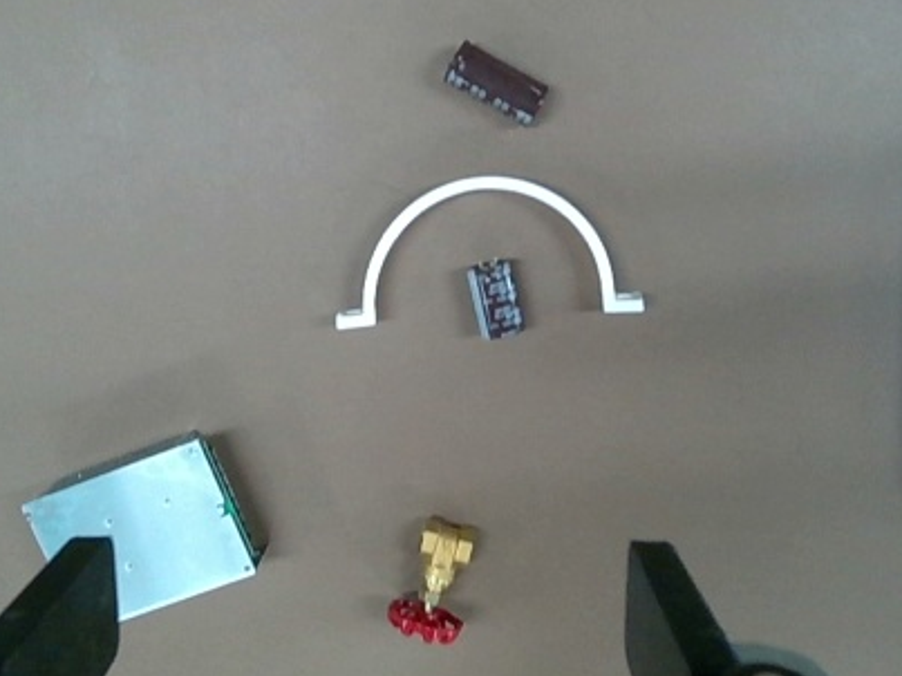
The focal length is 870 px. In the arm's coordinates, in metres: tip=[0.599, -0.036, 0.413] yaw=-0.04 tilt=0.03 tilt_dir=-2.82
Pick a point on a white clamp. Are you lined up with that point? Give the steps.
White clamp: at (614, 301)
Going straight down, the gripper lands at: (427, 292)
Offset right in the image ~ 0.120 m
Offset up in the image ~ -0.004 m
Image right, in the arm's axes = (cos(yaw), sin(yaw)) = (cos(-0.04), sin(-0.04)) = (0.999, -0.040)
Image up, in the arm's axes = (-sin(yaw), cos(yaw)) = (0.040, 0.999)
Move = offset right * image right + offset up * image up = 0.120 * (0.999, -0.040) + (-0.004) * (0.040, 0.999) = (0.120, -0.009) m
New position = tip + move = (0.599, -0.036) + (0.120, -0.009) = (0.719, -0.045) m
Length of the move = sqrt(0.120**2 + (-0.009)**2) = 0.120 m
Lined up (within 0.02 m)? 0.120 >= 0.02, so no
